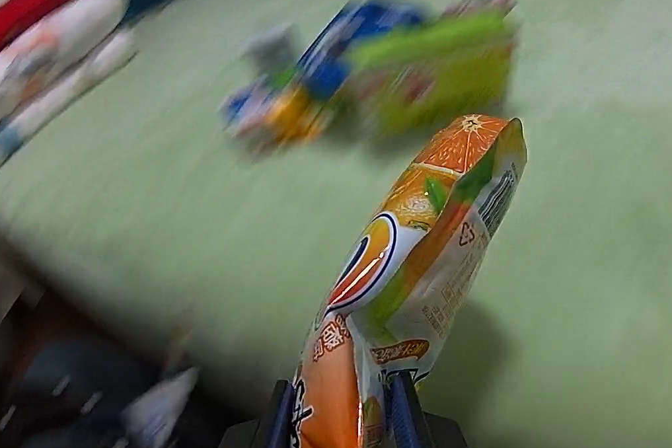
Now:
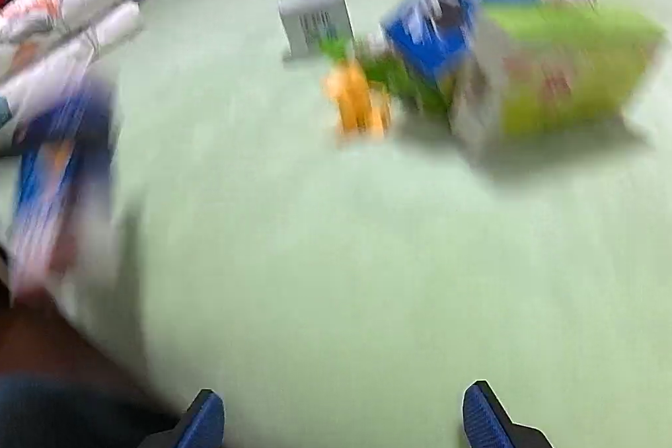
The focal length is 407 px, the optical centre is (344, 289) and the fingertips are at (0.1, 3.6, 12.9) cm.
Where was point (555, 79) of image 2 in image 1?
[416, 85]
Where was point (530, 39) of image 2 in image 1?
[379, 63]
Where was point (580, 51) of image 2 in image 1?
[426, 63]
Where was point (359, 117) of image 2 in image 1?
[292, 131]
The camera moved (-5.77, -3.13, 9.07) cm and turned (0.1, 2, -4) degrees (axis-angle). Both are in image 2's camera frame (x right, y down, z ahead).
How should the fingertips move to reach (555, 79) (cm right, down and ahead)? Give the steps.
Match in image 1: (416, 85)
Lens distortion: too large to triangulate
Depth ~ 17.1 cm
Right of the camera ~ 11.0 cm
Down from the camera ~ -11.0 cm
Offset = (right, down, depth) - fingertips = (11.0, -11.0, 17.1) - (0.1, 3.6, 12.9) = (10.9, -14.6, 4.2) cm
Would the fingertips close on that exact spot? no
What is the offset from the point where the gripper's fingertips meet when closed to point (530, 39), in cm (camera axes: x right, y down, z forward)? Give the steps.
Match in image 1: (379, 63)
Lens distortion: too large to triangulate
Depth ~ 14.7 cm
Right of the camera ~ 8.5 cm
Down from the camera ~ -11.5 cm
Offset = (right, down, depth) - fingertips = (8.5, -11.5, 14.7) - (0.1, 3.6, 12.9) = (8.4, -15.1, 1.8) cm
Would the fingertips close on that exact spot? no
